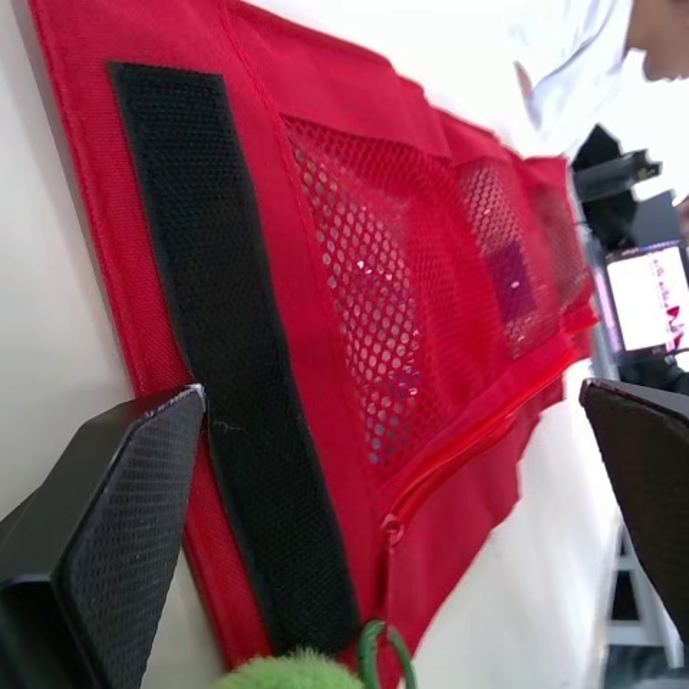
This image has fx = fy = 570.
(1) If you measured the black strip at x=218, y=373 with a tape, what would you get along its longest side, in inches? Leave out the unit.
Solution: 4.5
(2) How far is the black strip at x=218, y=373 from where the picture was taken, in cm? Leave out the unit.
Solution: 10.7
